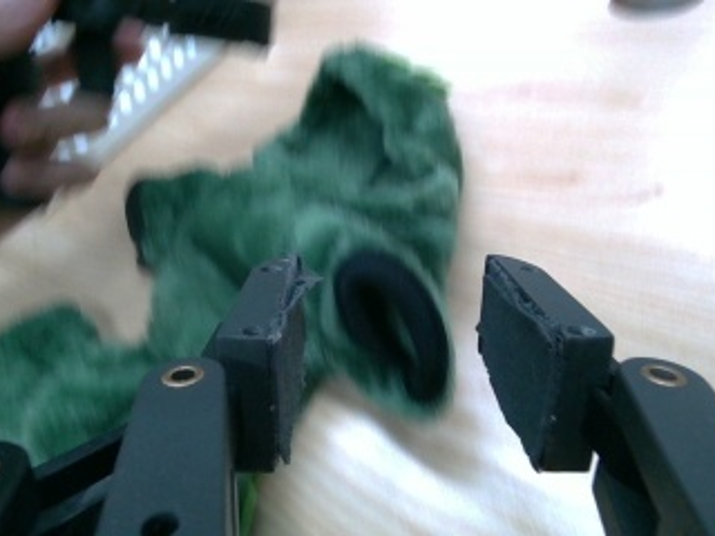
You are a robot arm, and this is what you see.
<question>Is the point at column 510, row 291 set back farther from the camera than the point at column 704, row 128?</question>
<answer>nope</answer>
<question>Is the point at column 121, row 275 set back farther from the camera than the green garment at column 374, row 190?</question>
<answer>yep</answer>
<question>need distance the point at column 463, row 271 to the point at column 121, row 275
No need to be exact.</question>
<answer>I'd say 8 inches.</answer>
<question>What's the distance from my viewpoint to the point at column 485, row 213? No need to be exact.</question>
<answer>Close to 9 inches.</answer>
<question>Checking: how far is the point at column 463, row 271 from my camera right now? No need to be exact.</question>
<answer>8 inches or so.</answer>
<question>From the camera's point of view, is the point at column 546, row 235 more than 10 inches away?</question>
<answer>nope</answer>
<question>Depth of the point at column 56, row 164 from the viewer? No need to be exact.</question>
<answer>Depth: 9 inches.</answer>
